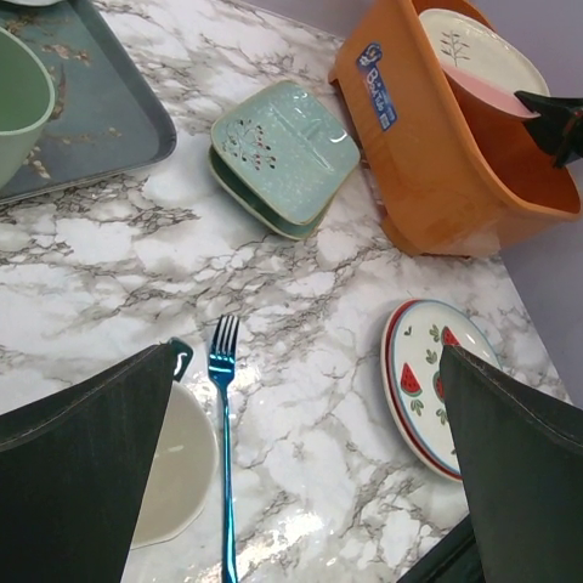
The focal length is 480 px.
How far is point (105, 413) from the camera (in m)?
0.105
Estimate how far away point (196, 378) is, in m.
0.385
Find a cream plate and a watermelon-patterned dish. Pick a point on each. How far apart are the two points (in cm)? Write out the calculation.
Cream plate: pixel (184, 467), depth ≈ 25.6 cm
Watermelon-patterned dish: pixel (424, 324), depth ≈ 56.9 cm
Difference across the image ≈ 20.3 cm
Depth difference = 56.9 - 25.6 = 31.3 cm
Straight-line distance = √(difference across the image² + depth difference²) = √(20.3² + 31.3²) = 37.3 cm
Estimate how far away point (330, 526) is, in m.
0.408
